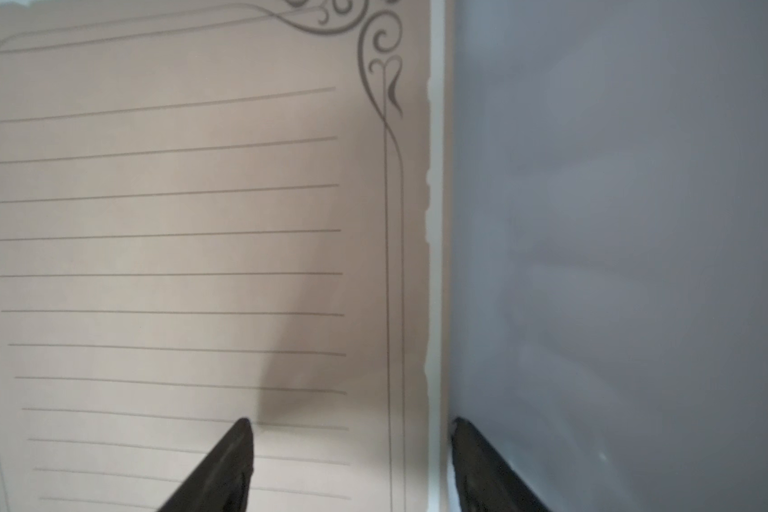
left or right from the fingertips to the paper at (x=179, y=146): left
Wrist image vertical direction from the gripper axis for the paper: up
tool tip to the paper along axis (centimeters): 3.1
